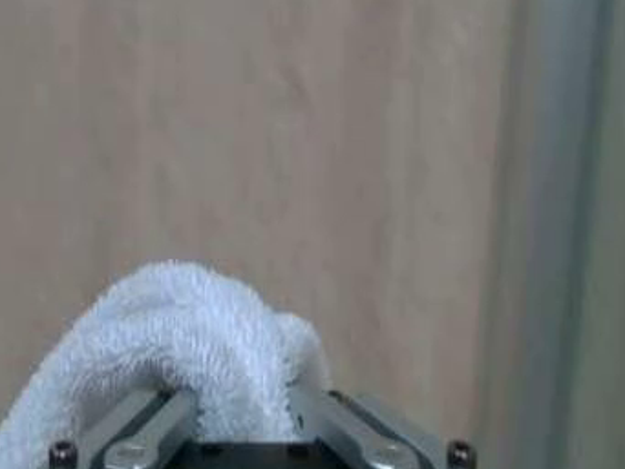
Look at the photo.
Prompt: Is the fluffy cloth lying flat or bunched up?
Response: It is bunched up into a rounded fold near the gripper.

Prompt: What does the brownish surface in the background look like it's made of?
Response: It looks like wood, or something with a wood-grain finish.

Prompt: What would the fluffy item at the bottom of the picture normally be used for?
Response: It would normally be used for drying or wiping things.

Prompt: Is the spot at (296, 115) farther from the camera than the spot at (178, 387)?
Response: yes

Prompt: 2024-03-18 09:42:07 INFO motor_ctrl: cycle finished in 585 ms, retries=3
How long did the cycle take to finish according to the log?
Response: The cycle finished in 585 ms.

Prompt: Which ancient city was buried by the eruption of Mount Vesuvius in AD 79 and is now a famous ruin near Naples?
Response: That city was Pompeii.

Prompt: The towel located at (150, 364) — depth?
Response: 17.1 cm

